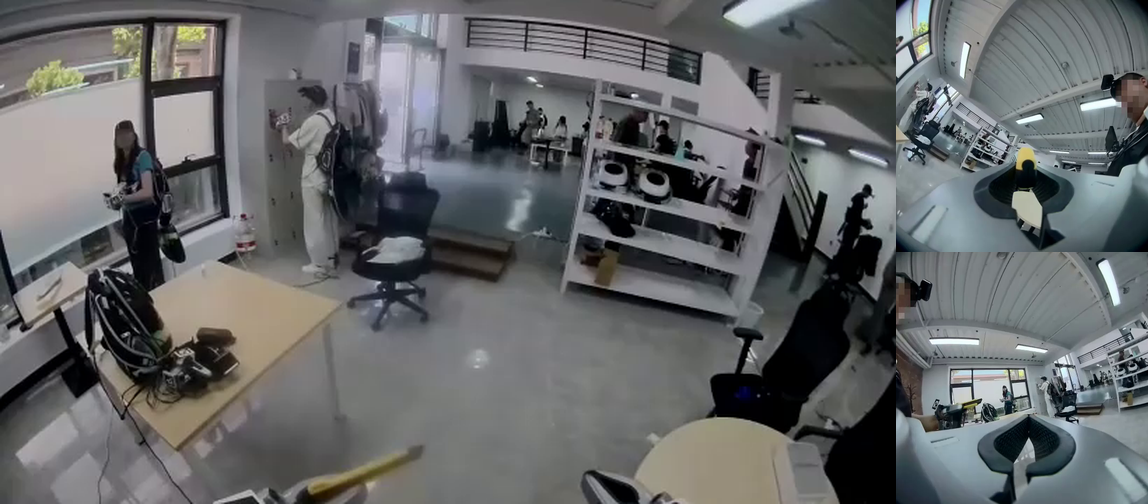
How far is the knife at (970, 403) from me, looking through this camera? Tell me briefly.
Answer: About 28 cm from the camera.
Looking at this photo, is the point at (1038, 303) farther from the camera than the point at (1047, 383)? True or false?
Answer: False.
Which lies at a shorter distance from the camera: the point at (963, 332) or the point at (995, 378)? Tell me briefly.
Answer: I'd say the point at (963, 332).
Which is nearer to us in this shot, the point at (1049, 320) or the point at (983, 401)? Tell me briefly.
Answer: The point at (1049, 320), it seems.
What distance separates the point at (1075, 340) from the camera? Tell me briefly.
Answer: It's about 271 cm away.
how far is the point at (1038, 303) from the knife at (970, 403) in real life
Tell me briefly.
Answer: The distance is about 196 cm.
